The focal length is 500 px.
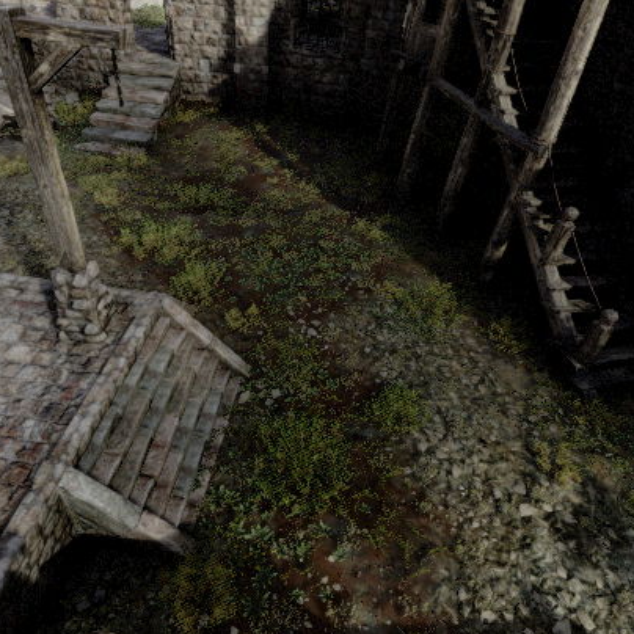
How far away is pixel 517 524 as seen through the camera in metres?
8.19

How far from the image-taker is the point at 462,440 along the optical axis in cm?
934

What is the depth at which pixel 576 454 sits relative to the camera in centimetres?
928

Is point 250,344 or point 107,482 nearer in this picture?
point 107,482

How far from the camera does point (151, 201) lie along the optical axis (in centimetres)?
1565

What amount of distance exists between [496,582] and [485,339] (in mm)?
5389

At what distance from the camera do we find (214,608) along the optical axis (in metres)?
6.74

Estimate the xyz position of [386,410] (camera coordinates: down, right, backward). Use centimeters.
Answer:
(181, 135, -977)

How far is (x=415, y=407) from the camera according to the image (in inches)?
369

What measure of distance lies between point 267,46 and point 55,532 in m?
18.5

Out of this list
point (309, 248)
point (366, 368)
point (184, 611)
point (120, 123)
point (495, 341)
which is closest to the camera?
point (184, 611)

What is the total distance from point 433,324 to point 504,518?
15.7 feet

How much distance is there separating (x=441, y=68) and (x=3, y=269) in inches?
491

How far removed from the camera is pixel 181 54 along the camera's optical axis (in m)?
20.1

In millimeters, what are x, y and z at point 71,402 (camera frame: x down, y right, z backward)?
(1270, -3653, -7427)

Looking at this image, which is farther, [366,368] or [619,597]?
[366,368]

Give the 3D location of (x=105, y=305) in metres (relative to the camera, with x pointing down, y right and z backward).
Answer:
(-0.20, -3.52, -8.31)

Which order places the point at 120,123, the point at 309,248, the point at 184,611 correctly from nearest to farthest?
1. the point at 184,611
2. the point at 309,248
3. the point at 120,123

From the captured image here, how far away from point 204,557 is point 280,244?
8696 millimetres

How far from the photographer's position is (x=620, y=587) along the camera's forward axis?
753 centimetres

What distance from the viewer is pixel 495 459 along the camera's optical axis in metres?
9.12

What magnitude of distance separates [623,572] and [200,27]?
2124 cm

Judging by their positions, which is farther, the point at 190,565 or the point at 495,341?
the point at 495,341
